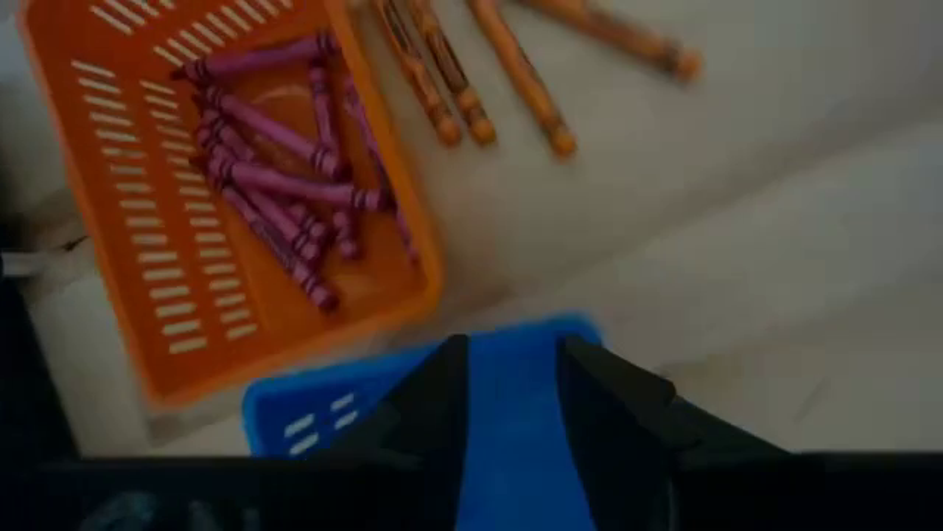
### If this photo were printed across a two-page spread, which page would the blue basket at <302, 406> be on, left or right?
left

### Sliding the orange basket at <221, 319> straight sideways out of the frame, which way is the longer trip, left or right?
right

